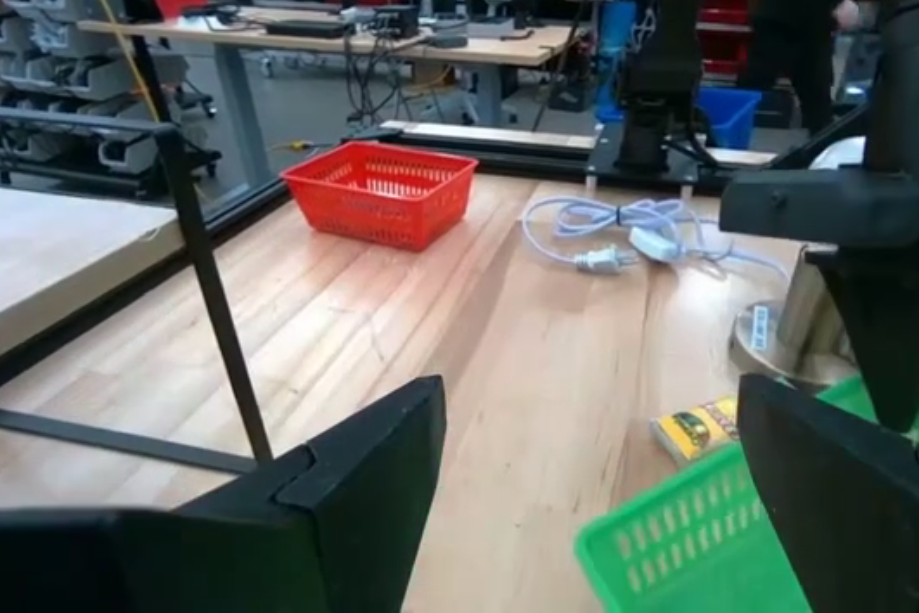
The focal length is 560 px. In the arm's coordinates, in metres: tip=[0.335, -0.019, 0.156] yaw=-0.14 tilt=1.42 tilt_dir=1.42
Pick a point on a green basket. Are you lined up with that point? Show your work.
Green basket: at (681, 553)
Spot straight below the gripper: below the image
Gap right in the image ≈ 0.050 m
Gap up in the image ≈ 0.073 m
Image right, in the arm's axes = (cos(yaw), sin(yaw)) = (cos(-0.14), sin(-0.14)) = (0.990, -0.140)
Image up, in the arm's axes = (-sin(yaw), cos(yaw)) = (0.140, 0.990)
Move = gap right · image right + gap up · image up = 0.050 · (0.990, -0.140) + 0.073 · (0.140, 0.990) = (0.060, 0.065) m
Target = tip + move = (0.335, -0.019) + (0.060, 0.065) = (0.395, 0.046) m
Length of the move = √(0.060² + 0.065²) = 0.088 m
Lined up (within 0.02 m)? 0.088 ≥ 0.02, so no
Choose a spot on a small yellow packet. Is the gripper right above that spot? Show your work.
Small yellow packet: at (696, 430)
Spot straight below the gripper: below the image
Gap right in the image ≈ 0.074 m
Gap up in the image ≈ 0.148 m
Image right, in the arm's axes = (cos(yaw), sin(yaw)) = (cos(-0.14), sin(-0.14)) = (0.990, -0.140)
Image up, in the arm's axes = (-sin(yaw), cos(yaw)) = (0.140, 0.990)
Move = gap right · image right + gap up · image up = 0.074 · (0.990, -0.140) + 0.148 · (0.140, 0.990) = (0.094, 0.136) m
Target = tip + move = (0.335, -0.019) + (0.094, 0.136) = (0.429, 0.117) m
Length of the move = √(0.094² + 0.136²) = 0.165 m
Lined up (within 0.02 m)? 0.165 ≥ 0.02, so no
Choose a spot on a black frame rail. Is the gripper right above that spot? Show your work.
Black frame rail: at (30, 423)
Spot straight below the gripper: below the image
Gap right in the image ≈ -0.309 m
Gap up in the image ≈ 0.164 m
Image right, in the arm's axes = (cos(yaw), sin(yaw)) = (cos(-0.14), sin(-0.14)) = (0.990, -0.140)
Image up, in the arm's axes = (-sin(yaw), cos(yaw)) = (0.140, 0.990)
Move = gap right · image right + gap up · image up = -0.309 · (0.990, -0.140) + 0.164 · (0.140, 0.990) = (-0.283, 0.206) m
Target = tip + move = (0.335, -0.019) + (-0.283, 0.206) = (0.052, 0.187) m
Length of the move = √((-0.283)² + 0.206²) = 0.350 m
Lined up (within 0.02 m)? 0.350 ≥ 0.02, so no
